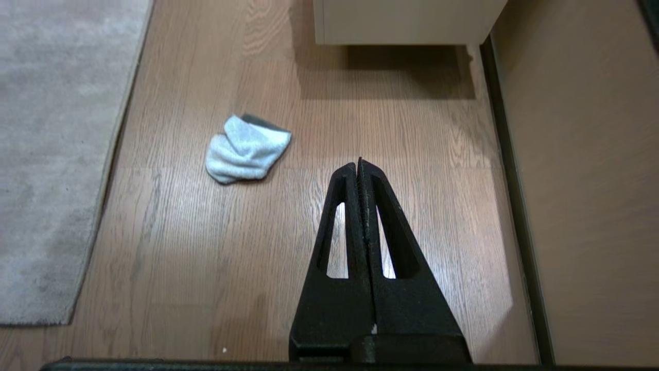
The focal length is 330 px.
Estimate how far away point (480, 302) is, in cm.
65.6
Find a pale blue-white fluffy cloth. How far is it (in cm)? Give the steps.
Location: (245, 150)
Endpoints: (219, 182), (265, 121)
Size in the image = √((265 − 219)² + (182 − 121)²) = 76 px
Physical size ≈ 17.8 cm
Distance from the camera = focal length × physical size ÷ size in the image = 330 × 17.8 ÷ 76 = 77.3 cm
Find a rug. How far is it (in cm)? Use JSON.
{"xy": [72, 40], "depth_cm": 88.0}
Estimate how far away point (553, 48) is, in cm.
59.4
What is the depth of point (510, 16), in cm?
73.4
